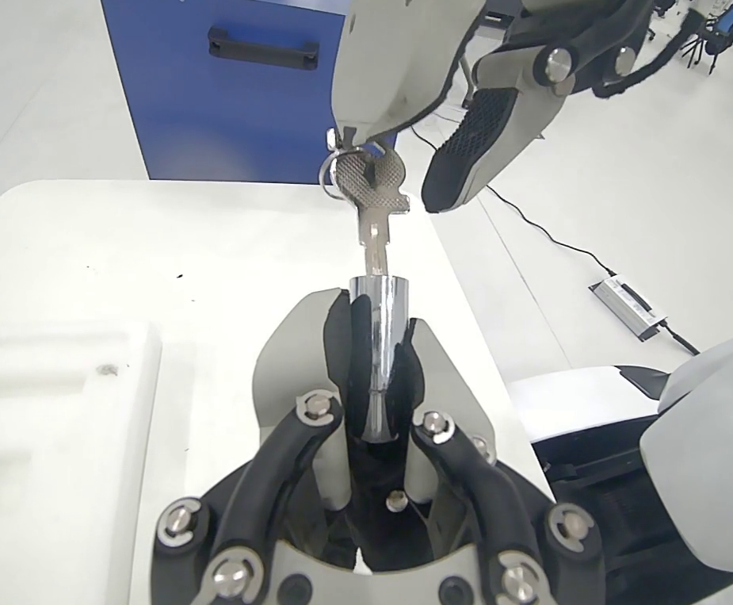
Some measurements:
**Of the blue cabinet at x=226, y=61 and the spot at pixel x=203, y=516, which is a longer way from the camera? Answer in JSON.**
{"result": "blue cabinet at x=226, y=61"}

**Would you say the spot at pixel x=12, y=79 is behind the silver key at x=373, y=191, depth-wise, from the camera's view? Answer in JSON.**
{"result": true}

**Camera distance of the white foam tray at x=11, y=417? [cm] Answer in JSON.**
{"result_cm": 29.3}

**Tell me how far into the scene the chrome cylinder lock at x=379, y=335 sits, measured from the camera. [cm] Answer in JSON.**
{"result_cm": 10.8}

